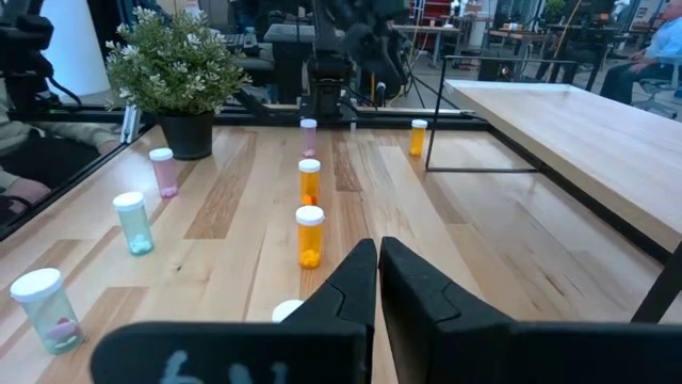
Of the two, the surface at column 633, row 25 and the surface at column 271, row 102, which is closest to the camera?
The surface at column 271, row 102
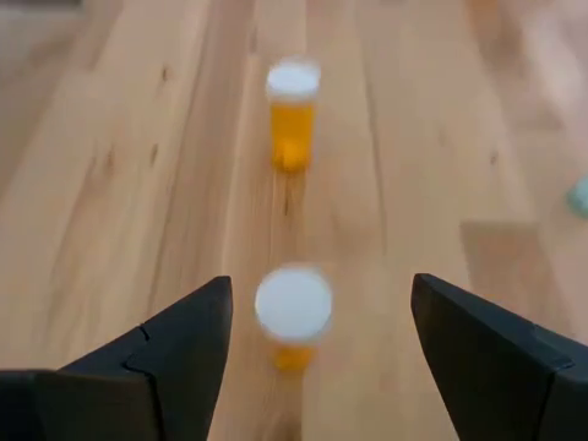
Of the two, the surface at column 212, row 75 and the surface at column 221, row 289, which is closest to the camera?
The surface at column 221, row 289
